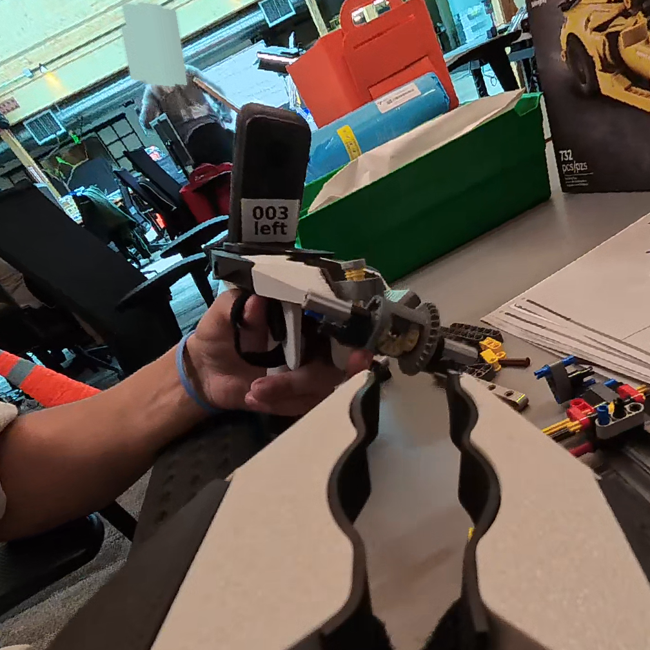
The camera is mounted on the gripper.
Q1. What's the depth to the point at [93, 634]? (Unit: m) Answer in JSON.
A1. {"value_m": 0.068}

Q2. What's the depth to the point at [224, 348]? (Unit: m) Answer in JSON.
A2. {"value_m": 0.379}

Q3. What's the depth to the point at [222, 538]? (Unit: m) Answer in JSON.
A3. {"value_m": 0.081}

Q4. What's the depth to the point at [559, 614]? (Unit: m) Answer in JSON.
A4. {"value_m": 0.059}

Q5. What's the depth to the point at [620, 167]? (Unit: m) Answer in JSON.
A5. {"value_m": 0.495}

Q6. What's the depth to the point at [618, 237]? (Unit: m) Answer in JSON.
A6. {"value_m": 0.423}

